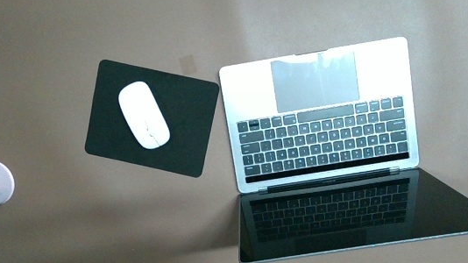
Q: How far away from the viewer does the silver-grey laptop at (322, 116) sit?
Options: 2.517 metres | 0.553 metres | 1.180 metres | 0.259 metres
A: 0.553 metres
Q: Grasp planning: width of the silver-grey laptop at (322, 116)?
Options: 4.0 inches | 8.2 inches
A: 8.2 inches
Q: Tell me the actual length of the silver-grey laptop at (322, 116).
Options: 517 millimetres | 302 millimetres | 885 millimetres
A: 302 millimetres
